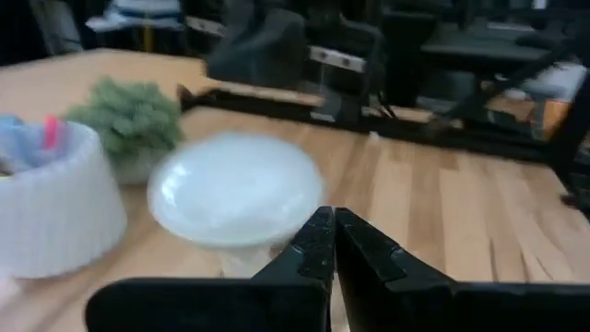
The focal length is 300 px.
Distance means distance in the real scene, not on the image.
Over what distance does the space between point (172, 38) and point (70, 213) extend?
220.9 centimetres

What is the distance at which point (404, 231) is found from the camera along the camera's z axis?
373mm

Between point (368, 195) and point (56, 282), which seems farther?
point (368, 195)

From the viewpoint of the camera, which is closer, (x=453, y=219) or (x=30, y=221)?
(x=30, y=221)

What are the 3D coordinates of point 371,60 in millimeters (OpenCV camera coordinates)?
(56, -83, 227)

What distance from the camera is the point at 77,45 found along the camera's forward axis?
3.56m

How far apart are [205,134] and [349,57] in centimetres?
41.3

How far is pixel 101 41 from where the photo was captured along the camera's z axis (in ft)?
7.66

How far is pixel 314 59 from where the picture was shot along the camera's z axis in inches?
9.57

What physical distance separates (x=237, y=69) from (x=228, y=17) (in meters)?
0.06

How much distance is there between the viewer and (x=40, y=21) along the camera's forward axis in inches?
125.14

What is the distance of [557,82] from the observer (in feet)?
4.42

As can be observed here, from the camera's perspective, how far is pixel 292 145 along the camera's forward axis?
0.56 meters

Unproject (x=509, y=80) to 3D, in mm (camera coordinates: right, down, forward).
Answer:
(343, -143, 480)

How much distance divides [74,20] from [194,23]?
13.914 feet

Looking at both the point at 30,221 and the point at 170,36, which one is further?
the point at 170,36

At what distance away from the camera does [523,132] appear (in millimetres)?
588

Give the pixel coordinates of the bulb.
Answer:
(235, 198)
